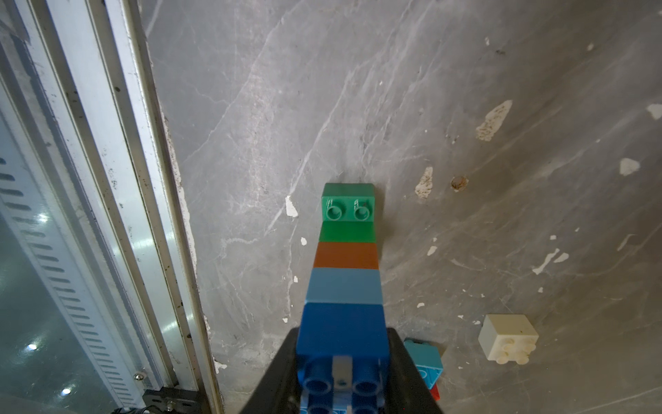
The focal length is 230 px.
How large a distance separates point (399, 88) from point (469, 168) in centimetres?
5.9

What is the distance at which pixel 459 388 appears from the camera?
24.3 centimetres

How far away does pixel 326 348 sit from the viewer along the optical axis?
74 millimetres

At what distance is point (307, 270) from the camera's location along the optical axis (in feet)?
0.59

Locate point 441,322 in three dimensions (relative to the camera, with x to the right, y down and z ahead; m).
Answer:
(0.087, 0.090, 0.197)

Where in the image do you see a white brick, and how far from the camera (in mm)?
(509,338), 183 mm

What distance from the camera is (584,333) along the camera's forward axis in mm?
193

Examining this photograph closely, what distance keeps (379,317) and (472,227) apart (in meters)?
0.10

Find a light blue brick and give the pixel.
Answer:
(424, 358)

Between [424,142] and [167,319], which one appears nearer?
[424,142]

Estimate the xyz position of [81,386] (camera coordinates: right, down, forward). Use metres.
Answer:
(-0.313, 0.201, 0.283)

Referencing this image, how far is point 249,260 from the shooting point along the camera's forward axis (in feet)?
0.59

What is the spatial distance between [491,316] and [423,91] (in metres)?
0.17

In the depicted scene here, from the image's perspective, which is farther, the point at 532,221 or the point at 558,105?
the point at 532,221

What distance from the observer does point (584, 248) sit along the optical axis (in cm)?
15.5

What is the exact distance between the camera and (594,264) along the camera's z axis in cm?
16.0

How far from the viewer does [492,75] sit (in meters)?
0.11

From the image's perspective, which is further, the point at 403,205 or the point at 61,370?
the point at 61,370

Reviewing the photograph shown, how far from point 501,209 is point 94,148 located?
0.26 metres
